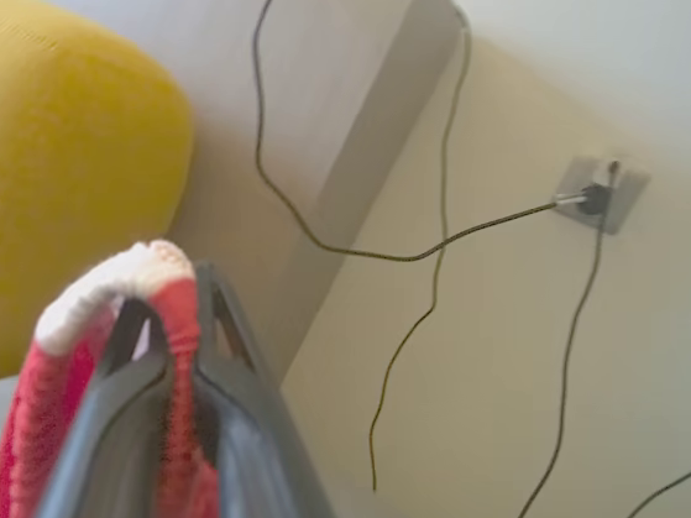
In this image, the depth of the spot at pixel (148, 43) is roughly 78.4 cm.
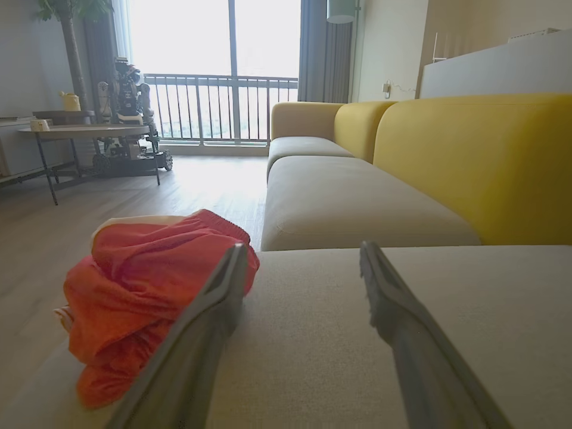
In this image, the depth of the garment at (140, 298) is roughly 25.1 cm.
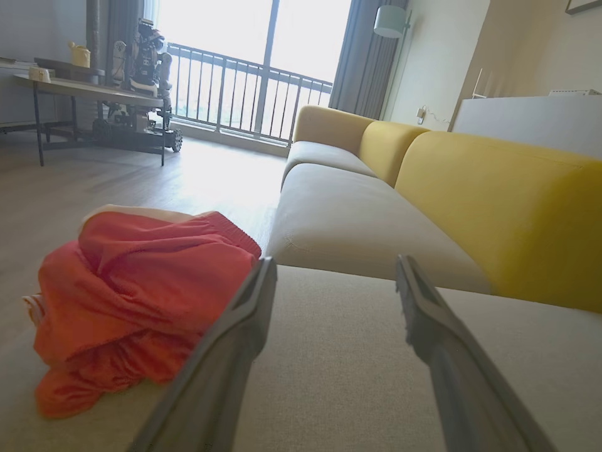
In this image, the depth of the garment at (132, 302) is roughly 24.1 cm.
